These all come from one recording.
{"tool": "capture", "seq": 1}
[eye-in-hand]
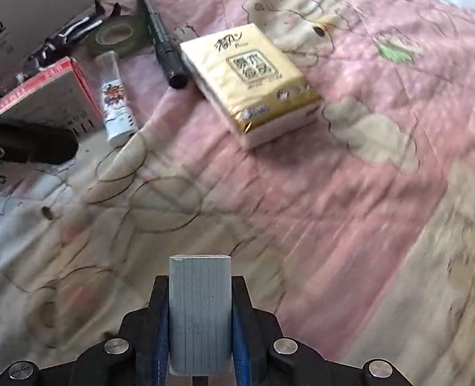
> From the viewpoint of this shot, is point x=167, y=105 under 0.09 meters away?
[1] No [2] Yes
[1] No
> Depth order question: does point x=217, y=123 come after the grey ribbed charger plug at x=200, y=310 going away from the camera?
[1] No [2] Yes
[2] Yes
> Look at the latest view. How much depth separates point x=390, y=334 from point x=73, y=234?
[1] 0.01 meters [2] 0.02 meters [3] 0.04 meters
[2] 0.02 meters
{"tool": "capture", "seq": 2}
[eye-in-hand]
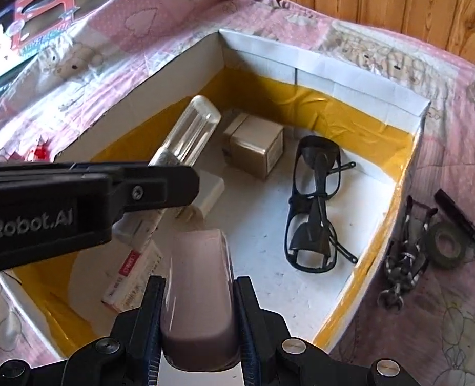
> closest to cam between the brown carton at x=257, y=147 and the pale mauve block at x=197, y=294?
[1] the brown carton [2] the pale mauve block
[2] the pale mauve block
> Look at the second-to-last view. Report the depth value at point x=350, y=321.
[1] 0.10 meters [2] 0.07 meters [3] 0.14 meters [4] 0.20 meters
[3] 0.14 meters
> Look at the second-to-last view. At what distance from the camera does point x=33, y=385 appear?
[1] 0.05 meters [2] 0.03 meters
[1] 0.05 meters
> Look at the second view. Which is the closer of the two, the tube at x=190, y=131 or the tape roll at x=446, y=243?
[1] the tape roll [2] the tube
[2] the tube
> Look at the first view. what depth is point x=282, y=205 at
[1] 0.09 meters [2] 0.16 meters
[2] 0.16 meters
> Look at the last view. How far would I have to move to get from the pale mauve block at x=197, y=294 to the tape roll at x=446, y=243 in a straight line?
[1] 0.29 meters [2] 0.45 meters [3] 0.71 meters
[1] 0.29 meters
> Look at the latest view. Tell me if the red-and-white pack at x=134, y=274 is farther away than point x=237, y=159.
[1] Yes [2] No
[2] No
